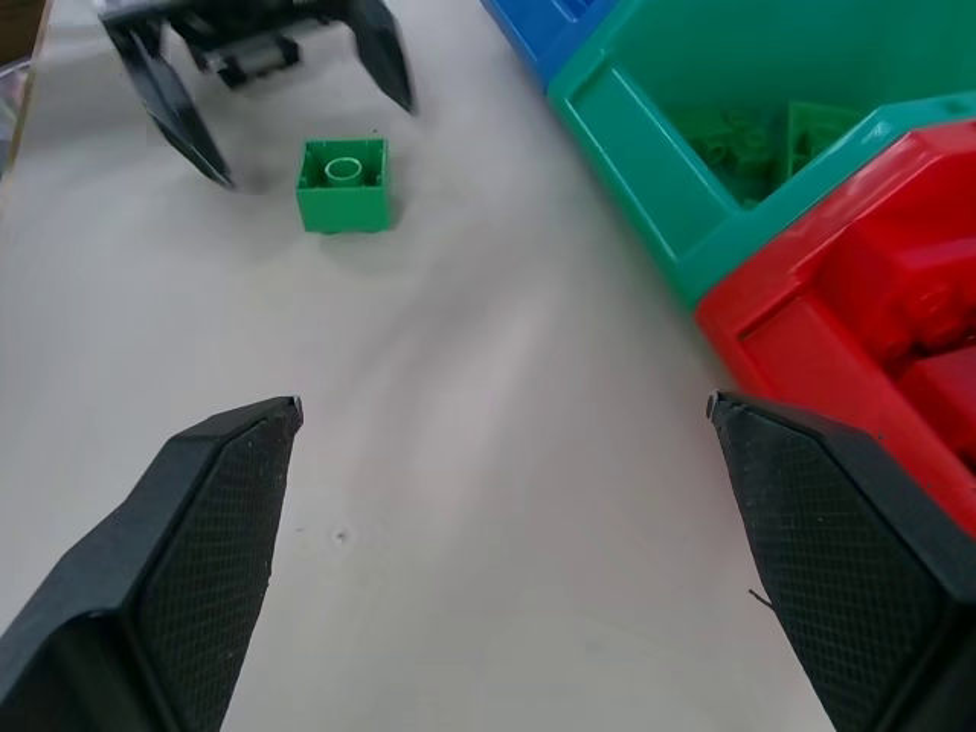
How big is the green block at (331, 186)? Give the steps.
True size ≈ 3.4 cm
Opposite edges: (296, 187), (389, 185)
Size in pixels = √((389 - 296)² + (187 - 185)²) = 93 px
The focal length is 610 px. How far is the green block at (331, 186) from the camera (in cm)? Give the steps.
Depth = focal length · true size / size in pixels = 610 · 3.4 / 93 = 22.3 cm
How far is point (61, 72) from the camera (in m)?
0.306
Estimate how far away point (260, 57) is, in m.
0.256
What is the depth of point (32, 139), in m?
0.272
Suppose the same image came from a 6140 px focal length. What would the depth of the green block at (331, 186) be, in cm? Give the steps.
Depth = focal length · true size / size in pixels = 6140 · 3.4 / 93 = 224.5 cm
